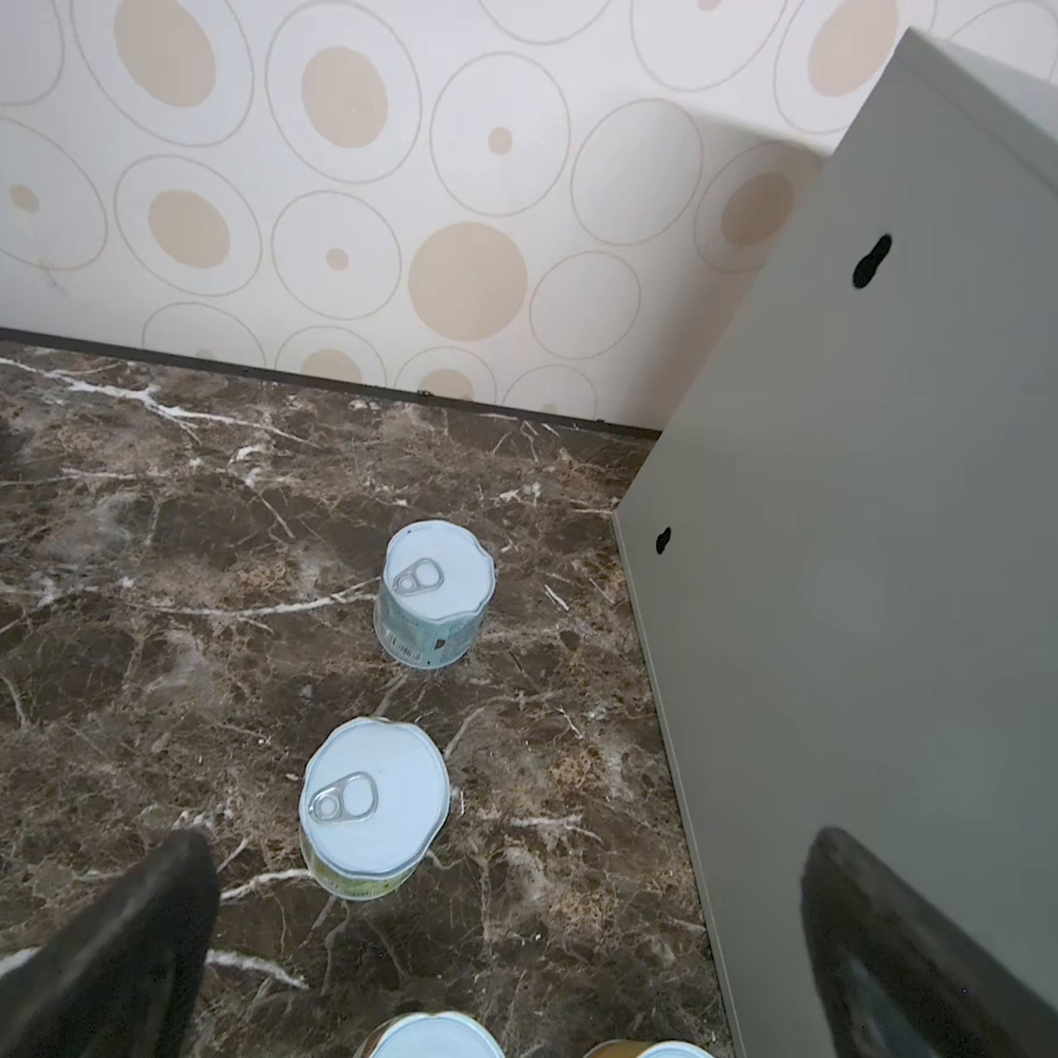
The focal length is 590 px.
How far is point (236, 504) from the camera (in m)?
0.448
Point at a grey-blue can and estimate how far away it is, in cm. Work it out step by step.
Pixel: (439, 567)
Edges: (380, 583), (487, 606)
Apparent size = sqrt((487 - 380)**2 + (606 - 583)**2) = 109 px
Actual size ~ 6.9 cm
Distance from the camera = focal length * actual size / apparent size = 590 * 6.9 / 109 = 37.3 cm
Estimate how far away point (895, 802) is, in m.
0.240
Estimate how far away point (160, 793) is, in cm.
33.1
